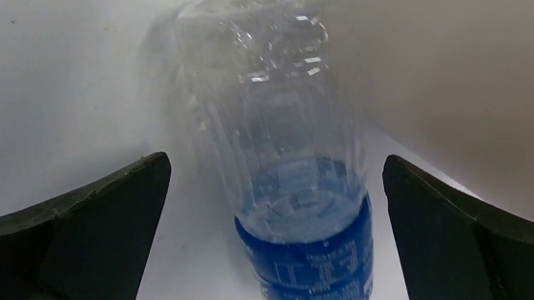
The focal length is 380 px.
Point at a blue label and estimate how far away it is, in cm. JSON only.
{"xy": [315, 283], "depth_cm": 16.2}
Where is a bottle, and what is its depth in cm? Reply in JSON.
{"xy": [262, 71], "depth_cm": 17.8}
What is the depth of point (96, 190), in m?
0.10
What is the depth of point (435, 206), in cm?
9.4
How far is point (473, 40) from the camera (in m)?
0.11
